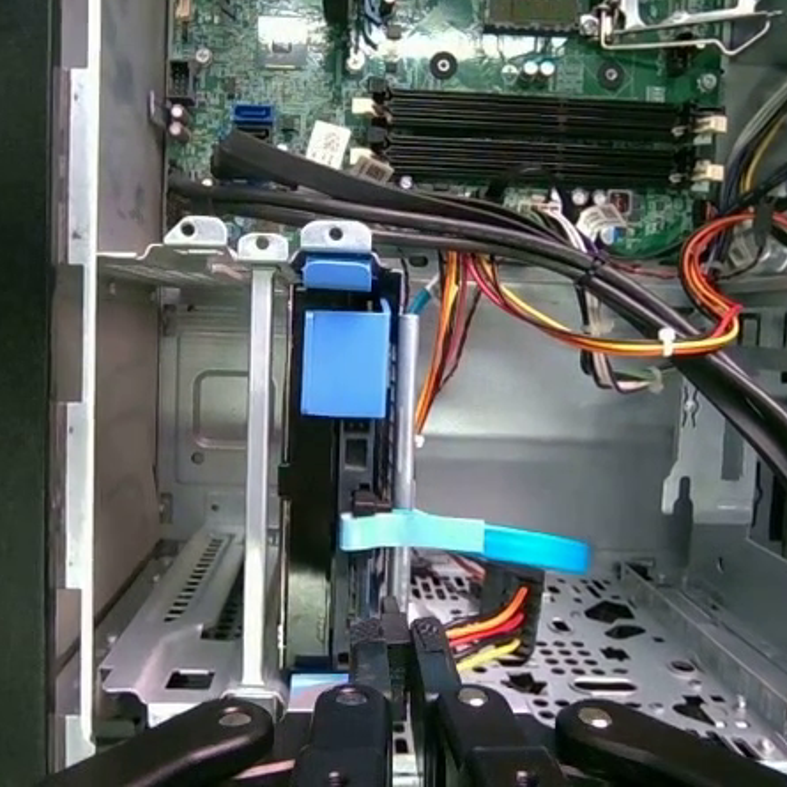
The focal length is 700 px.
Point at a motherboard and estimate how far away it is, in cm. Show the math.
Position in the image: (418, 62)
Opposite edges: (169, 15), (698, 113)
Span in the image = √((698 - 169)² + (113 - 15)²) = 538 px
Actual span ≈ 23.2 cm
Depth = focal length × actual span / span in the image = 700 × 23.2 / 538 = 30.2 cm
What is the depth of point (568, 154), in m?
0.304
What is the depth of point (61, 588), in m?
0.163
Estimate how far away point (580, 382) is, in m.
0.336
